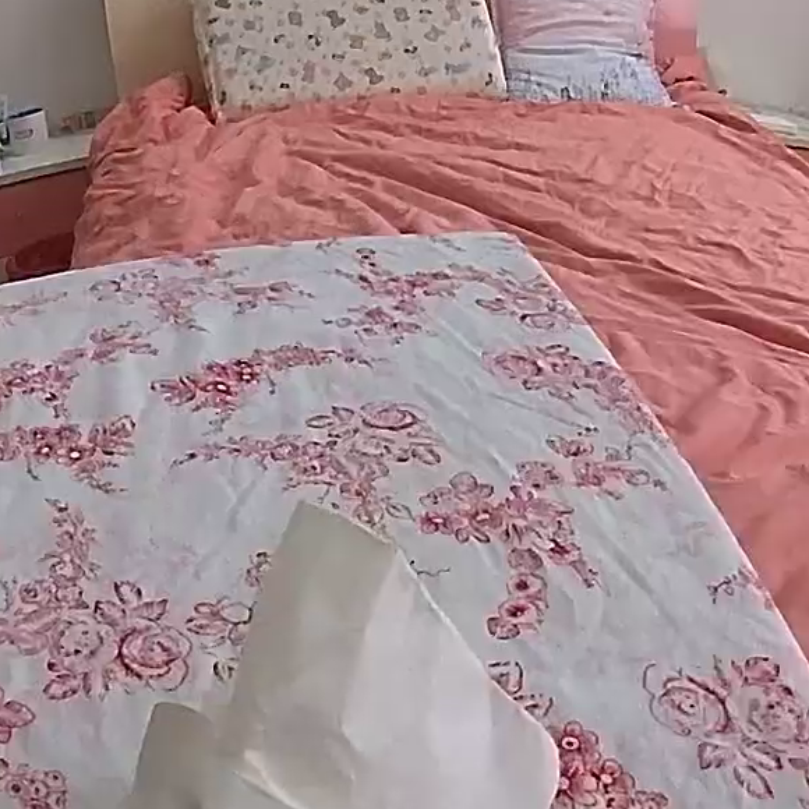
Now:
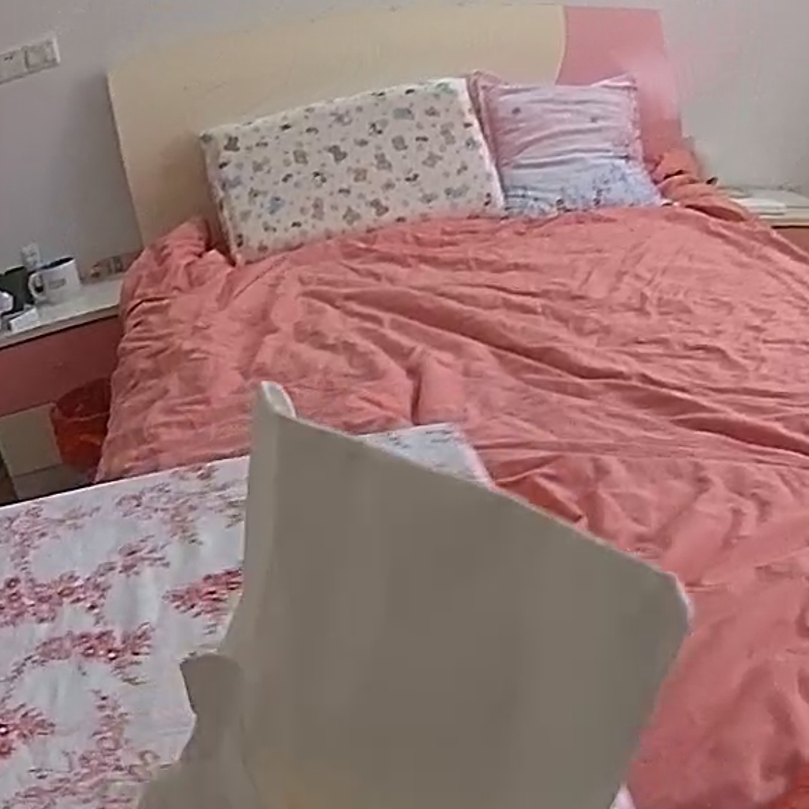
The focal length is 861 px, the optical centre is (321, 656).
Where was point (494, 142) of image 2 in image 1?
[500, 24]
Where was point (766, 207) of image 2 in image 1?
[778, 125]
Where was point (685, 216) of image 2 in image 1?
[695, 120]
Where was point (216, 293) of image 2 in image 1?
[194, 145]
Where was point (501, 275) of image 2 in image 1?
[501, 151]
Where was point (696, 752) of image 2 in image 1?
hidden
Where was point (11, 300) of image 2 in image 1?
out of view
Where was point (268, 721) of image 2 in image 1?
moved
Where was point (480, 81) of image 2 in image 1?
out of view
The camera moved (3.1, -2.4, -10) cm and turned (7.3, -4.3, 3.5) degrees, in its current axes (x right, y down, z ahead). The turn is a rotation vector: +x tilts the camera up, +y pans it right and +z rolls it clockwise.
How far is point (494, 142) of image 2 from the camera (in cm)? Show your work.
In image 1: (500, 24)
Lens distortion: too large to triangulate
Depth by eye ~ 182.0 cm
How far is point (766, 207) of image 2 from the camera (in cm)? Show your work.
In image 1: (778, 125)
Lens distortion: too large to triangulate
Depth by eye ~ 192.2 cm
